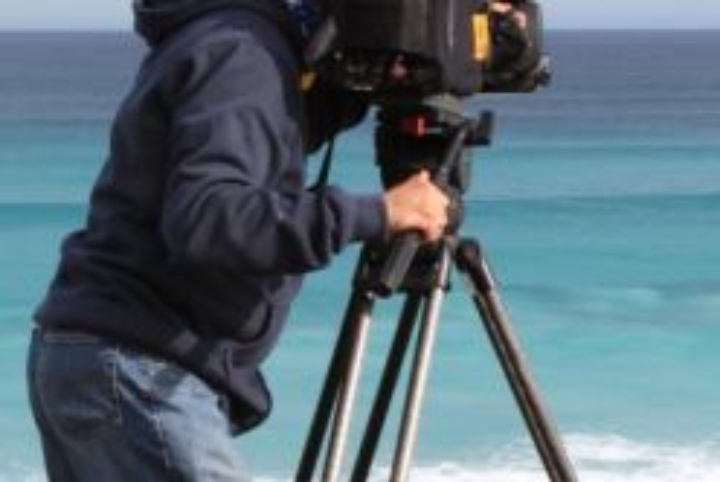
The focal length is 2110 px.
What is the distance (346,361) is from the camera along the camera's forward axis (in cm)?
306

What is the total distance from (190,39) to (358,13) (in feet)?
0.78

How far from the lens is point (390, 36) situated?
9.25ft

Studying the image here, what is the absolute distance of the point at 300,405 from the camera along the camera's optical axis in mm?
14899

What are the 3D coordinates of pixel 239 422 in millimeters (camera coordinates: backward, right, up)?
(-3022, -172, -260)

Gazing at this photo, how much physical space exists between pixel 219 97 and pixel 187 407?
43 centimetres

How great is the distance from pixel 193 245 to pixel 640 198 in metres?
29.7

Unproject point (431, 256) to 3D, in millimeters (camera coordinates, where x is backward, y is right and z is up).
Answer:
(-3084, 104, -23)

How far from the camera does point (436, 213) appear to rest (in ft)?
9.40

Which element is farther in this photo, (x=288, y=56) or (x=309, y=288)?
(x=309, y=288)

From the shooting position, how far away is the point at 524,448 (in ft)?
41.5

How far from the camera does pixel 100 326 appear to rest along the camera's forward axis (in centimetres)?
281

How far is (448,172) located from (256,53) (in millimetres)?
437

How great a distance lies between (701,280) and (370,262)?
2066 centimetres

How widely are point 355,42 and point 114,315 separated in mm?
486

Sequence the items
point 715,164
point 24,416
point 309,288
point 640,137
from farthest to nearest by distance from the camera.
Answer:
1. point 640,137
2. point 715,164
3. point 309,288
4. point 24,416

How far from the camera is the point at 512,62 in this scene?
313cm

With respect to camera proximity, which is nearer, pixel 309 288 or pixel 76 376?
pixel 76 376

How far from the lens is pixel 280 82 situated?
2.73 m

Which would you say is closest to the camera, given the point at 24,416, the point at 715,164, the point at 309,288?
the point at 24,416

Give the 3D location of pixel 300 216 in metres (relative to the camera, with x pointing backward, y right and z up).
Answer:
(-2.64, -0.07, 0.03)

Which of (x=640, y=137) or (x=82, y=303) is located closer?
(x=82, y=303)

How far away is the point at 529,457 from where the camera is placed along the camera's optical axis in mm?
12320
